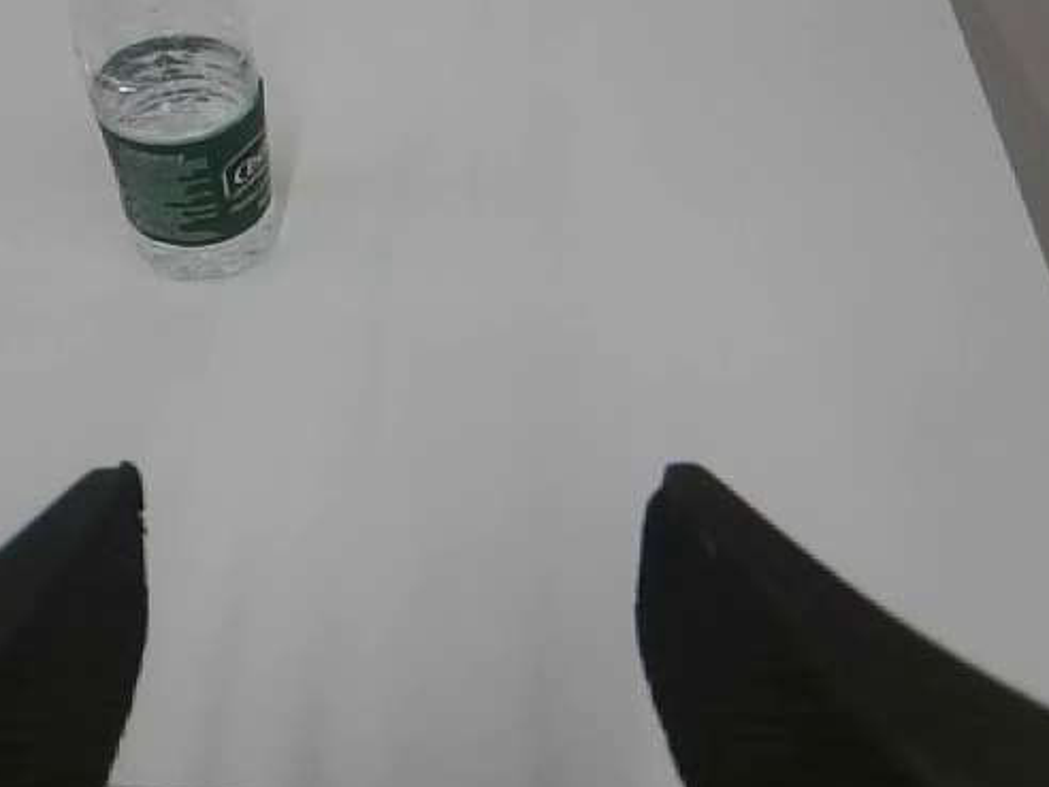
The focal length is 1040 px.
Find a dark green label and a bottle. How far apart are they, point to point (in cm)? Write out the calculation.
Dark green label: pixel (195, 193), depth ≈ 37.9 cm
Bottle: pixel (163, 47), depth ≈ 34.4 cm
Difference in the image plane ≈ 4.5 cm
Depth difference = 37.9 - 34.4 = 3.5 cm
Straight-line distance = √(difference in the image plane² + depth difference²) = √(4.5² + 3.5²) = 5.7 cm
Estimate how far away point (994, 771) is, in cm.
6.6
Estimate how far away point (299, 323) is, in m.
0.41
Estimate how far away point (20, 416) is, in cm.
38.2
